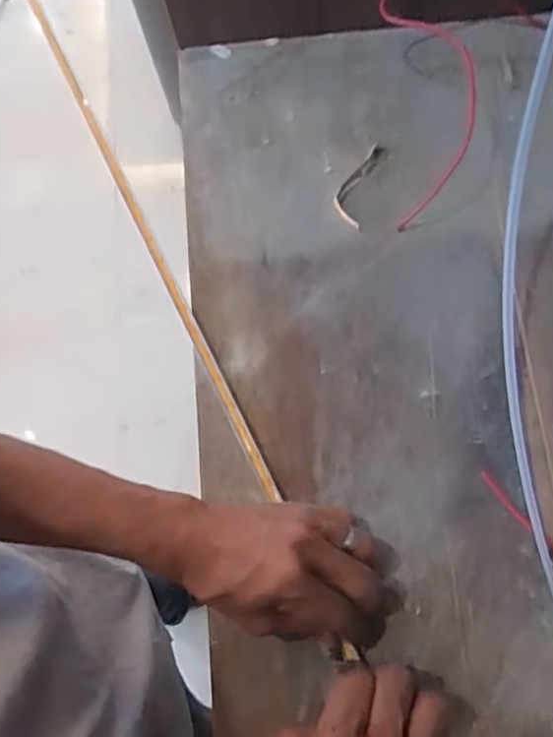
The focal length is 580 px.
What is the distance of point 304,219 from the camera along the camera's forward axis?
1.642 feet

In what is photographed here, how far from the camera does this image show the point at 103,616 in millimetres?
458

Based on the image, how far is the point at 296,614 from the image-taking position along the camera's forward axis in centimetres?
33.7

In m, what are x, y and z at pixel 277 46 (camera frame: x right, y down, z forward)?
(0.005, -0.280, 0.561)

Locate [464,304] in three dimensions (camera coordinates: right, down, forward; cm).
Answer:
(15.3, -4.8, 46.4)

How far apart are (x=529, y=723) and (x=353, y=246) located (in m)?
0.379

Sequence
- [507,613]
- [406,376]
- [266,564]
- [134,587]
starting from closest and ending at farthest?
[266,564] → [507,613] → [406,376] → [134,587]

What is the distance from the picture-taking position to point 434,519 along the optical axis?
1.336ft

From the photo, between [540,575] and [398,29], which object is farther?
[398,29]

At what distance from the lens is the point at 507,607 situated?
382 millimetres

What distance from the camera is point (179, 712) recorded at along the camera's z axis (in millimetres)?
478

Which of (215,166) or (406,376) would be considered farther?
(215,166)

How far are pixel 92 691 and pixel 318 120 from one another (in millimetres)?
483

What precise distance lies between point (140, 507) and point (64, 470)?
51 millimetres

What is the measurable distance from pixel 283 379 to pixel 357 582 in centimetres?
16.9

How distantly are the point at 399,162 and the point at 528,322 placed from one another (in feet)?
0.590

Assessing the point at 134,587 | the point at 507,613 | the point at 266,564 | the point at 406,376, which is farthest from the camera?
the point at 134,587

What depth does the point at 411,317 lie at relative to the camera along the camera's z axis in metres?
0.464

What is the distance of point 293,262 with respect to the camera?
0.488 metres

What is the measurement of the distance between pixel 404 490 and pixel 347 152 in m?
0.295

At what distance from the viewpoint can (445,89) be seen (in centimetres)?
53.7

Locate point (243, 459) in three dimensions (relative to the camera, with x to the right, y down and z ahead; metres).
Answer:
(-0.023, 0.071, 0.429)

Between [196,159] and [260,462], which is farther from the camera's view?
[196,159]
